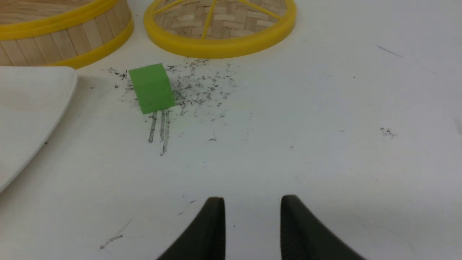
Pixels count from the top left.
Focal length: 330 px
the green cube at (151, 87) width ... 3.6cm
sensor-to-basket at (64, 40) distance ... 38.6cm
